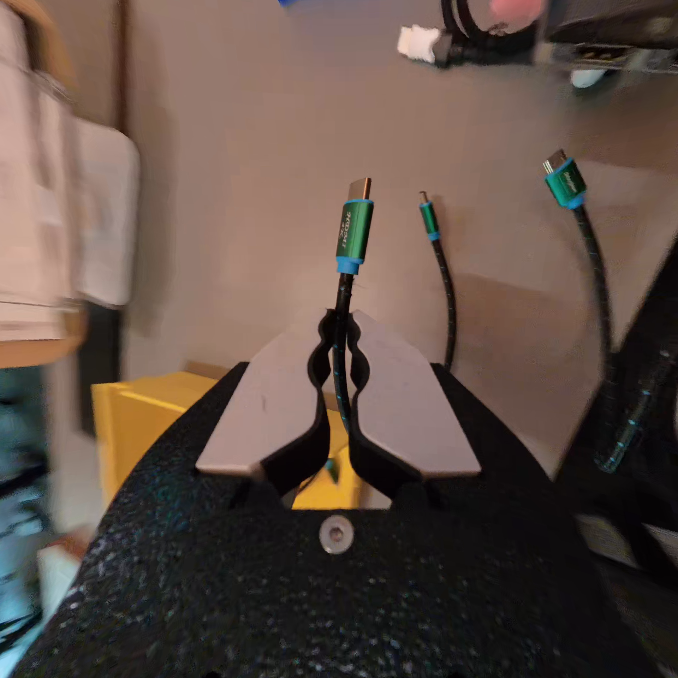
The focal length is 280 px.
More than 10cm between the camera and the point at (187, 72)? Yes.
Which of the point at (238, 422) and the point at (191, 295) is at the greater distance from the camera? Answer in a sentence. Between the point at (191, 295) and the point at (238, 422), the one that lies farther from the camera is the point at (191, 295).
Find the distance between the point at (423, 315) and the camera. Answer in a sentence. From the lens, the point at (423, 315) is about 29.9cm away.
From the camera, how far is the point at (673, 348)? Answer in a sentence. The picture puts the point at (673, 348) at a depth of 28.2cm.
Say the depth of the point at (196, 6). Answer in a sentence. The z-distance from the camera to the point at (196, 6) is 30.5cm.
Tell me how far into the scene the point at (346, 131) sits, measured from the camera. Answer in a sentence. The depth of the point at (346, 131) is 28.6cm.
